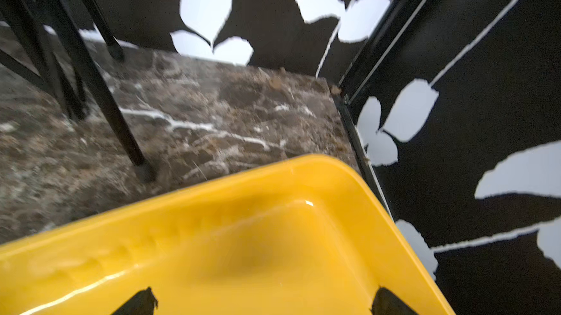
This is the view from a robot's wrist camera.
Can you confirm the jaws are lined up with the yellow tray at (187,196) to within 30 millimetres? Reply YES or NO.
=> NO.
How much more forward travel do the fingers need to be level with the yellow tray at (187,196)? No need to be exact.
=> 3 inches.
